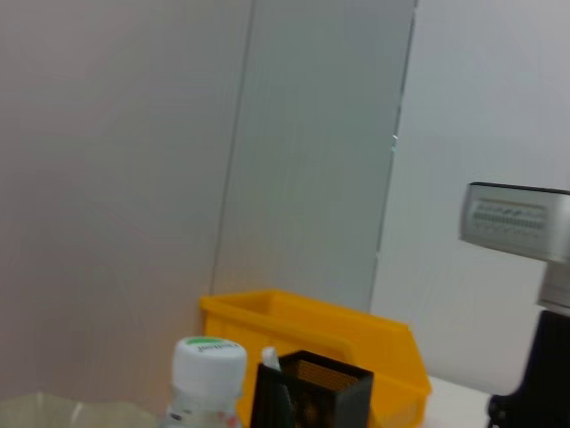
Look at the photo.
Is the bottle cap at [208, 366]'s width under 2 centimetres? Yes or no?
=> no
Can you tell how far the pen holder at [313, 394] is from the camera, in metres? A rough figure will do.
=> 0.47 metres
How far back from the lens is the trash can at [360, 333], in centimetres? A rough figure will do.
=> 70 centimetres
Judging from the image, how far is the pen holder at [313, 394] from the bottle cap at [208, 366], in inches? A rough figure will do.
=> 9 inches
